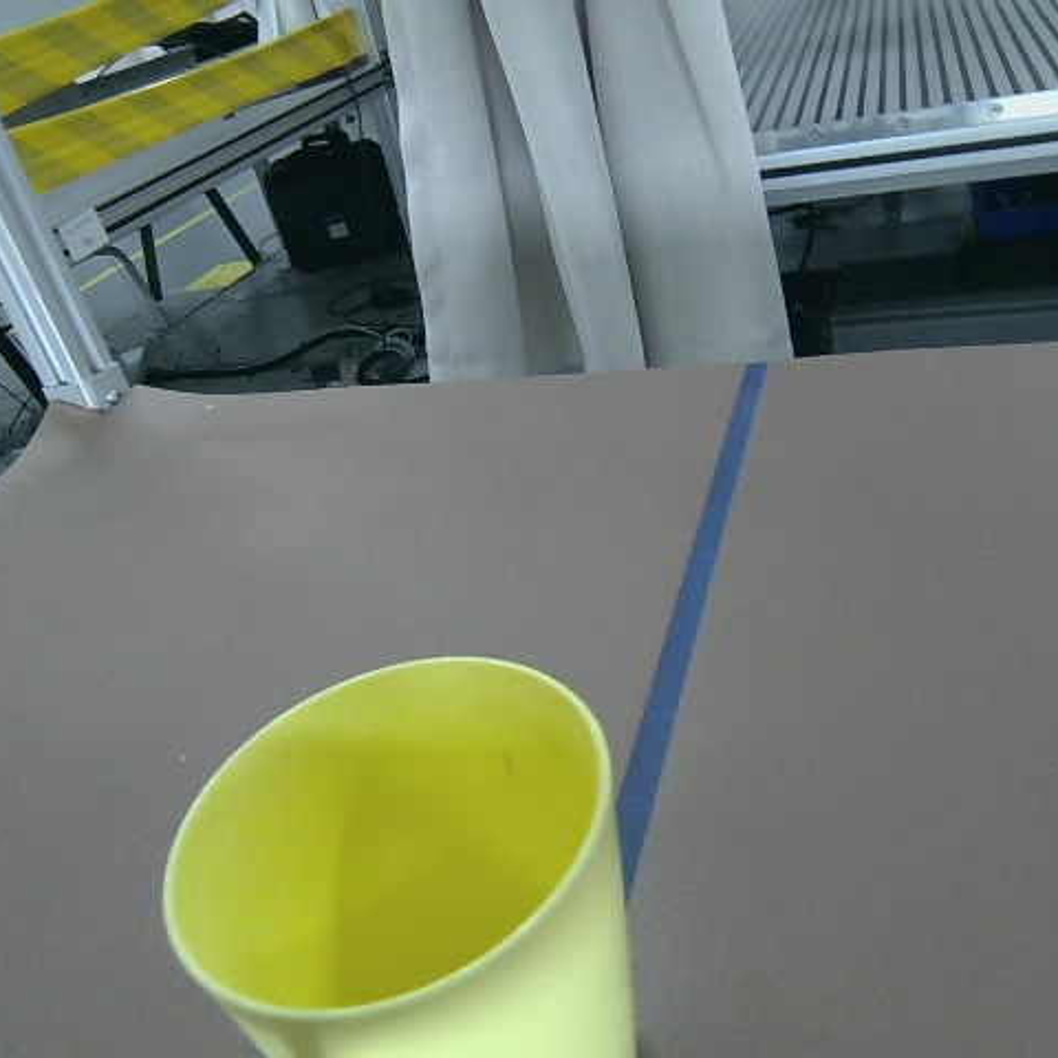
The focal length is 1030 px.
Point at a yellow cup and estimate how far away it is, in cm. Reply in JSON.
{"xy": [391, 880], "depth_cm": 21.2}
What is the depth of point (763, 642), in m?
0.323
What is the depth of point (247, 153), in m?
1.590
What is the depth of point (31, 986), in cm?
26.4
